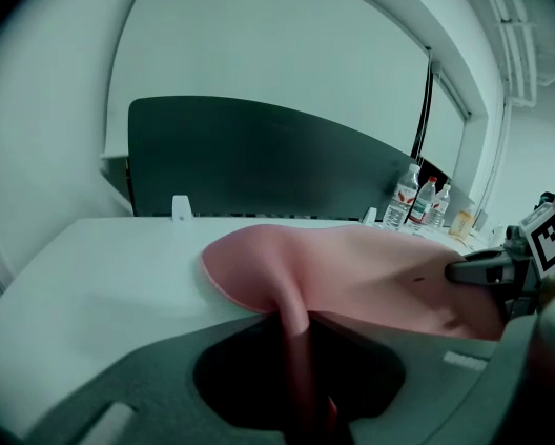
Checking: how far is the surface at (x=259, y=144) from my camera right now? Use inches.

12.4 in.

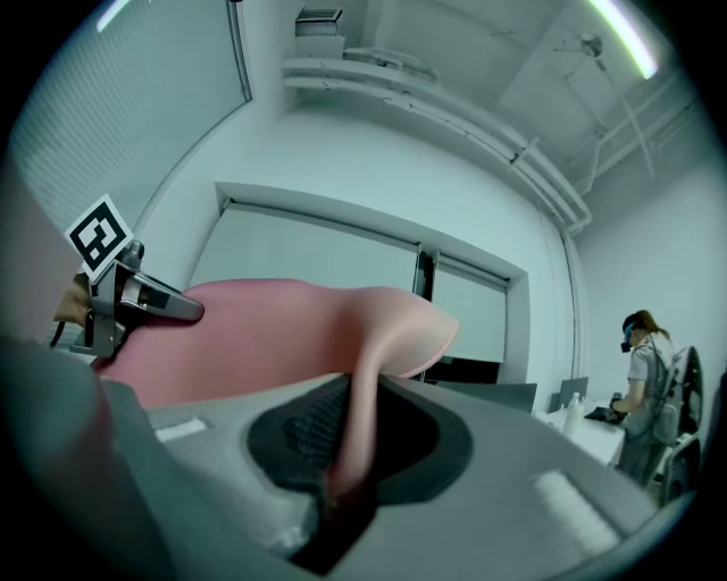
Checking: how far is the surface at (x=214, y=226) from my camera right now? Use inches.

34.5 in.

